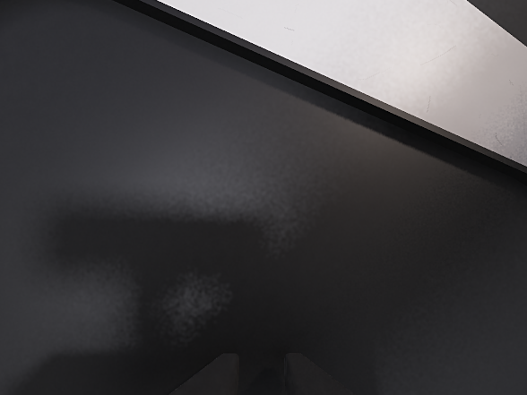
- tool-frame up/down offset to the tray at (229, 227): Up: 5 centimetres
- the spot at (471, 29) along-axis offset from the fingertips: 6 centimetres
- left or right from the fingertips to the tray: Left
- in-hand camera vertical offset from the gripper axis to the spot at (471, 29): Up: 13 centimetres
- jaw tips to the spot at (370, 199) forward along the approach axis: 3 centimetres
- end effector aim correction toward the spot at (370, 199): Right: 5 centimetres / up: 6 centimetres
